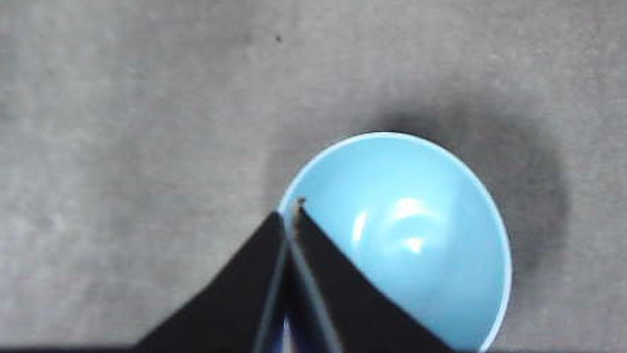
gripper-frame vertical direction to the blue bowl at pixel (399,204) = down
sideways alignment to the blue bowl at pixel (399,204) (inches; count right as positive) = 2.4
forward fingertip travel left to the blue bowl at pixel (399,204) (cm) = 19.4
